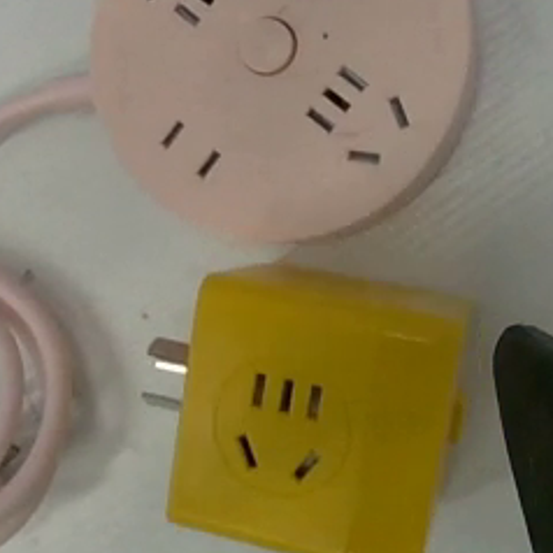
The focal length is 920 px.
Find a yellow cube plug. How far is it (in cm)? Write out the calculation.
Pixel: (321, 412)
Edges: (185, 394), (450, 443)
Size in pixels = √((450 − 185)² + (443 − 394)²) = 269 px
Real size ≈ 5.9 cm
Distance = focal length × real size ÷ size in pixels = 920 × 5.9 ÷ 269 = 20.2 cm
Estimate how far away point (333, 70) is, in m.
0.227
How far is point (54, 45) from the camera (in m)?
0.280
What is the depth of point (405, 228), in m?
0.251
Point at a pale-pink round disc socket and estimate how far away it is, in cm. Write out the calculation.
Pixel: (284, 29)
Edges: (94, 46), (472, 46)
Size in pixels = 472 − 94 = 378 px
Real size ≈ 9.9 cm
Distance = focal length × real size ÷ size in pixels = 920 × 9.9 ÷ 378 = 24.1 cm
